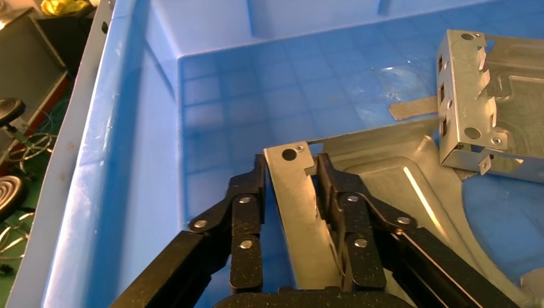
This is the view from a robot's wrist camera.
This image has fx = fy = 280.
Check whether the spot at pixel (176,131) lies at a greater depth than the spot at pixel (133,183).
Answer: yes
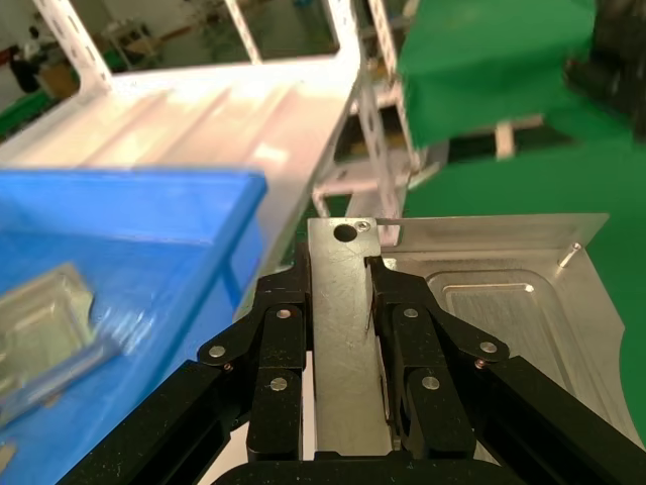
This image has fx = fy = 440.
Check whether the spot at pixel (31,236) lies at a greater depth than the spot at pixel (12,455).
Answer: yes
